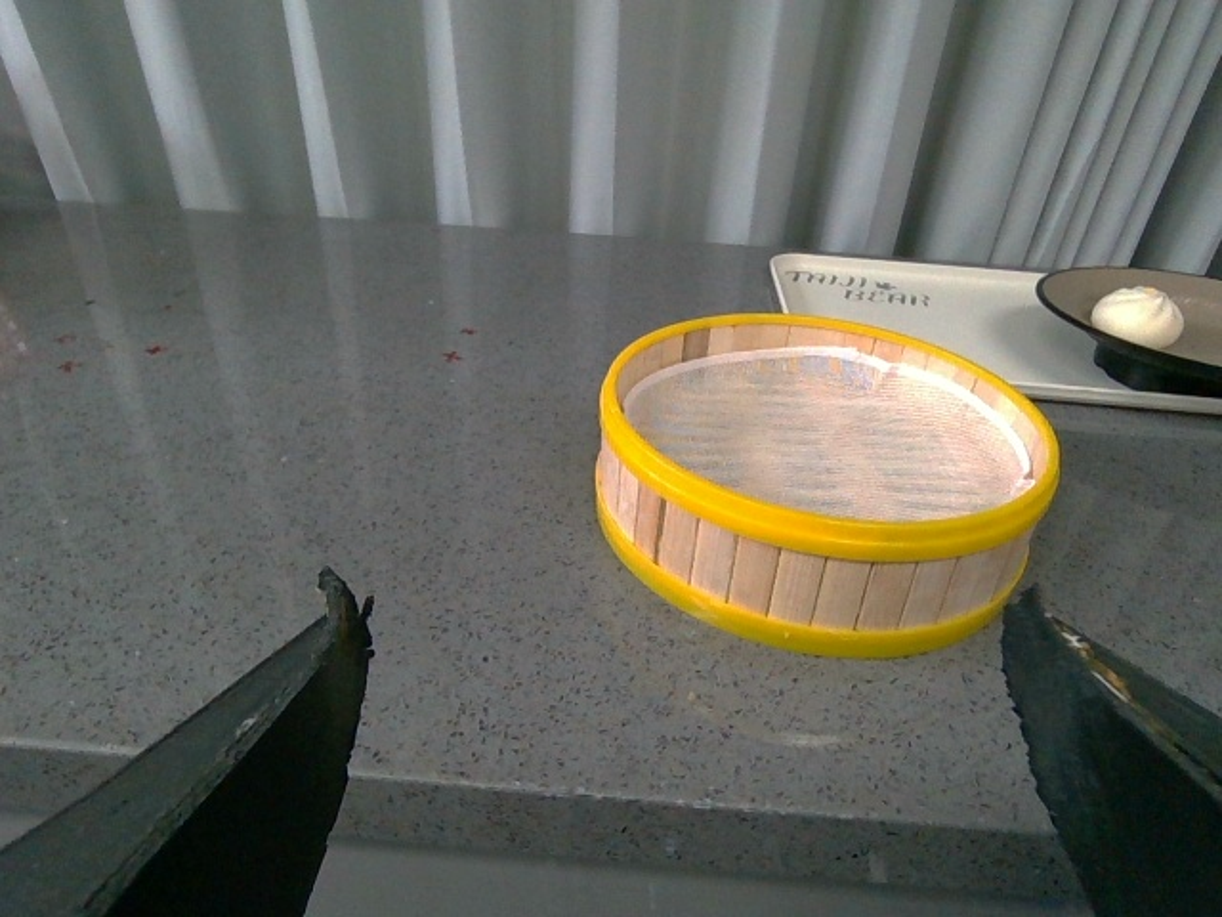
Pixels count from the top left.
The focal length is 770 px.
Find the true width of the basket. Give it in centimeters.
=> 18.4 centimeters
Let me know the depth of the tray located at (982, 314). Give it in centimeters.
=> 68.4 centimeters
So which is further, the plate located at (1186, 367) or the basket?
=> The plate
